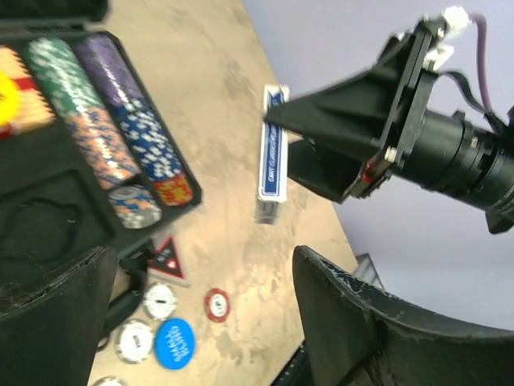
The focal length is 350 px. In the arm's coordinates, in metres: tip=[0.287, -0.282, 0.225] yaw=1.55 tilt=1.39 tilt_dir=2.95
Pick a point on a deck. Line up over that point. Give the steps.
Deck: pixel (272, 153)
Spot straight below the gripper: (42, 313)
Offset right in the picture ≈ 0.067 m
Offset up in the picture ≈ 0.089 m
Picture right, in the arm's axes = (cos(yaw), sin(yaw)) = (cos(1.55), sin(1.55)) = (0.021, 1.000)
Picture up, in the arm's axes = (-sin(yaw), cos(yaw)) = (-1.000, 0.021)
Move = offset right * picture right + offset up * picture up = 0.067 * (0.021, 1.000) + 0.089 * (-1.000, 0.021) = (-0.088, 0.069) m
Target = tip + move = (0.287, -0.282) + (-0.088, 0.069) = (0.199, -0.213) m
Distance to move = sqrt((-0.088)^2 + 0.069^2) = 0.112 m
Lined up before the move (within 0.02 m)? 0.112 >= 0.02, so no
